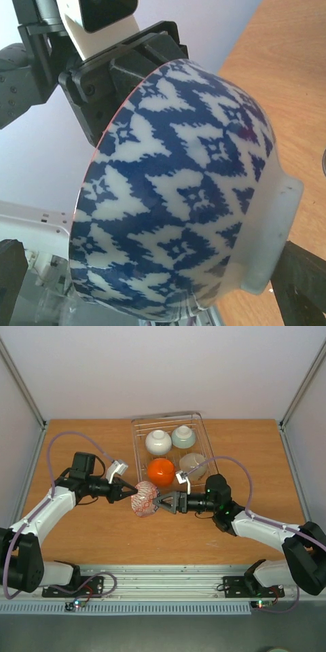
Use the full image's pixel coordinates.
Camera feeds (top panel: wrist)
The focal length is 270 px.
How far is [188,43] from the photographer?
62.7 centimetres

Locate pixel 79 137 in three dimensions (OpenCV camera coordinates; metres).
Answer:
(-0.204, -0.064, 0.641)

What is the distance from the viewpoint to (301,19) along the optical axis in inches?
16.81

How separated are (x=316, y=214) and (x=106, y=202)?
26.7cm

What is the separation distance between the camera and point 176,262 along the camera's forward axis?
77mm

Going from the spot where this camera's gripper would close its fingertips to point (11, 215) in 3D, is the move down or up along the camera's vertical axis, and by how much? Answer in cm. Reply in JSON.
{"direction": "down", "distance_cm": 4.3}

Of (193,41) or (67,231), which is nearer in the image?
(67,231)

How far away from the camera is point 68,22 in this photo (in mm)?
168

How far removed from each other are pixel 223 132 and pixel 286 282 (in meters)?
0.052

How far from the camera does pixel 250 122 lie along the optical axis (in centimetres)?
8.8

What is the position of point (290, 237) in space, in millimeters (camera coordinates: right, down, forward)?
(135, 79, 291)

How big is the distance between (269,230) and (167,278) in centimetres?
3.6

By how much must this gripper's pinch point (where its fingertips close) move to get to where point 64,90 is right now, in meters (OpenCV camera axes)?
(-0.061, -0.083, 0.081)

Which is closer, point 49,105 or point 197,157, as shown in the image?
point 197,157

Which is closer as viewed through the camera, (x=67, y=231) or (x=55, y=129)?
(x=67, y=231)

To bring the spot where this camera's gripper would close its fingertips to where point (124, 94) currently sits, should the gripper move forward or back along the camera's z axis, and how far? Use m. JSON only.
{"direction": "forward", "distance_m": 0.080}

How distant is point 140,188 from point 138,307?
44 millimetres

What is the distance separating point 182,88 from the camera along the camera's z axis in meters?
0.085

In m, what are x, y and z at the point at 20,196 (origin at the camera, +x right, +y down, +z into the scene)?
(-0.374, 0.089, 0.678)

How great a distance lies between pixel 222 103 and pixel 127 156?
35mm

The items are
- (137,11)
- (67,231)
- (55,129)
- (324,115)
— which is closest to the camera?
(324,115)

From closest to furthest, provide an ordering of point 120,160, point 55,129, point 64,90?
point 120,160 → point 64,90 → point 55,129

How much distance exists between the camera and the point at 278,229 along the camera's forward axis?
8.7cm

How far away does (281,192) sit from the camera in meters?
0.090

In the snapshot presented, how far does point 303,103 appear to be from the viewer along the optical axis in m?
0.351

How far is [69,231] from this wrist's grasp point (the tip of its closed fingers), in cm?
33.2

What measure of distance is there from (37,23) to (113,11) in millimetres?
106
